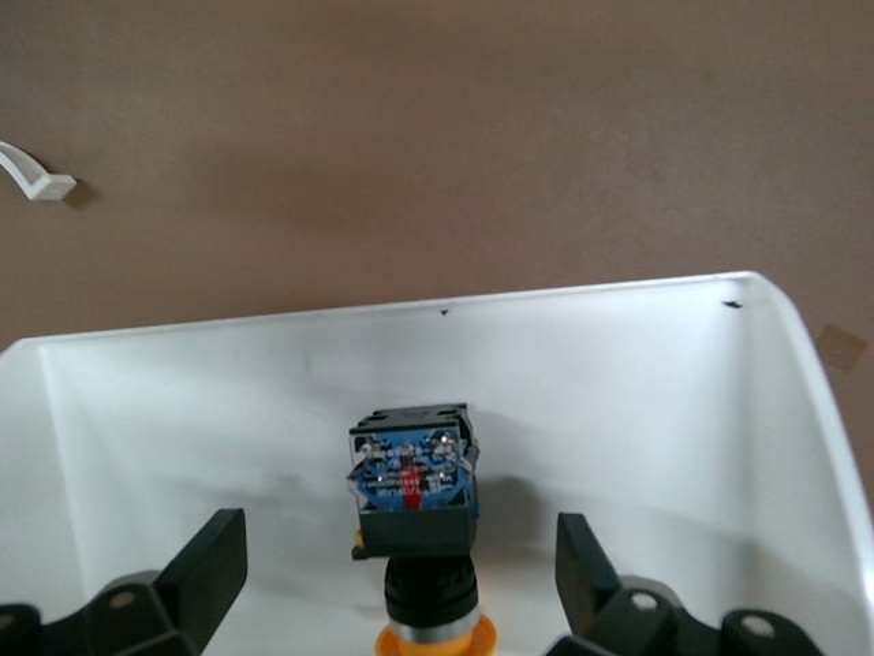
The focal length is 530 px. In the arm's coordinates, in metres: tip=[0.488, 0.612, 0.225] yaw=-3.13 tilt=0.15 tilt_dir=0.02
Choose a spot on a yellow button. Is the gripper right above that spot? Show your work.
Yellow button: at (413, 513)
Where the gripper would land: (405, 522)
Offset right in the picture: about 0.005 m
Offset up in the picture: about 0.009 m
Picture right, in the arm's axes = (cos(yaw), sin(yaw)) = (cos(-3.13), sin(-3.13)) = (-1.000, -0.012)
Picture up, in the arm's axes = (-sin(yaw), cos(yaw)) = (0.012, -1.000)
Move = offset right * picture right + offset up * picture up = 0.005 * (-1.000, -0.012) + 0.009 * (0.012, -1.000) = (-0.005, -0.009) m
New position = tip + move = (0.488, 0.612) + (-0.005, -0.009) = (0.483, 0.603) m
Length of the move = sqrt((-0.005)^2 + (-0.009)^2) = 0.010 m
Lined up (within 0.02 m)? 0.010 < 0.02, so yes
